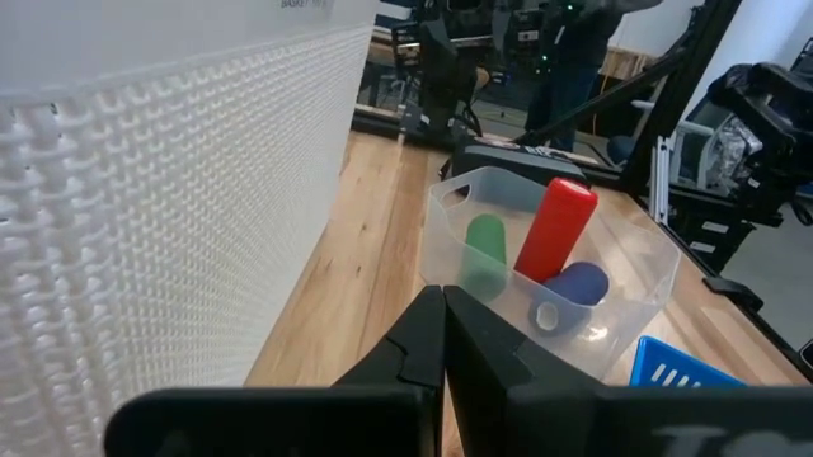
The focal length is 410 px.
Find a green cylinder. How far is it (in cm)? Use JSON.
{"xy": [480, 279], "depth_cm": 34.3}
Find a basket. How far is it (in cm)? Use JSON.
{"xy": [665, 368], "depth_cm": 27.6}
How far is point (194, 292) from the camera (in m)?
0.134
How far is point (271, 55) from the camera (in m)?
0.138
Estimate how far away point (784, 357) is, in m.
0.400
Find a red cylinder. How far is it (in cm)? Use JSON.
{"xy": [568, 203], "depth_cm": 35.3}
